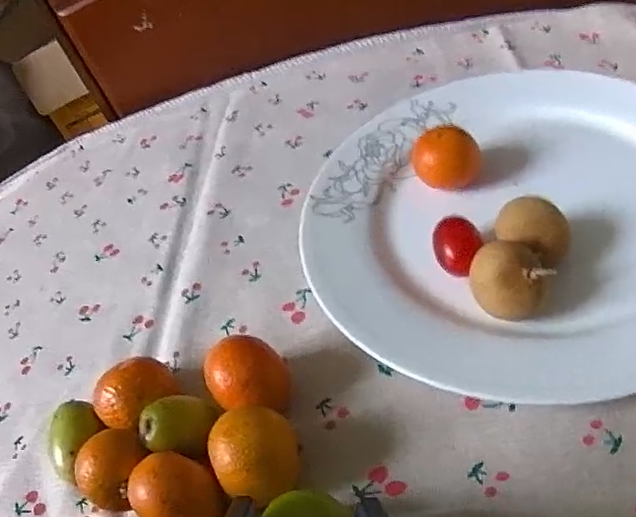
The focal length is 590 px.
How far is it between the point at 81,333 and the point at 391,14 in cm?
28.9

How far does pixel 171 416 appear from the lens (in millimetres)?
198

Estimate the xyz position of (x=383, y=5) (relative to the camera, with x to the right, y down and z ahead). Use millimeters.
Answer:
(45, -177, 385)

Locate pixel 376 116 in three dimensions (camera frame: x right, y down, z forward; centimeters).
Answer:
(3.1, -7.6, 30.9)

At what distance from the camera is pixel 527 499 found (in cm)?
16.1

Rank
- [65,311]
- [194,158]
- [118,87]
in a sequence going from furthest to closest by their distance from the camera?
[118,87], [194,158], [65,311]

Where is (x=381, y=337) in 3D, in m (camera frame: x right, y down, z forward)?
(0.022, 0.027, 0.207)

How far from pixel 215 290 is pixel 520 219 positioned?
14.1 cm

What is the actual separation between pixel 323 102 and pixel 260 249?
12.6cm

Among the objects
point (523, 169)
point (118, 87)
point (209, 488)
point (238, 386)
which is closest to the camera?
point (209, 488)

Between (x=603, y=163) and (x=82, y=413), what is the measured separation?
0.827ft

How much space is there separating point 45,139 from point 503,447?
2.015 ft

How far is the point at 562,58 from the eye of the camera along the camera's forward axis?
1.079ft

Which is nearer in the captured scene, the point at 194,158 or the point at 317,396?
the point at 317,396

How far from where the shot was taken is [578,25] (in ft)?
1.14

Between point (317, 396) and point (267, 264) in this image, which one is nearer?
point (317, 396)

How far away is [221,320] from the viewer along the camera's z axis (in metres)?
0.26

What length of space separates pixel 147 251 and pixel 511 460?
0.734 feet

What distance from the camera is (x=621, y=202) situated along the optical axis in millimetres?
232

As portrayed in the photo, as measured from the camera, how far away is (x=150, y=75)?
16.97 inches

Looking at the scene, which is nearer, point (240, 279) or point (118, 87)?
point (240, 279)

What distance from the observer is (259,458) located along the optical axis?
0.570 ft

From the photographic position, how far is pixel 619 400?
175mm
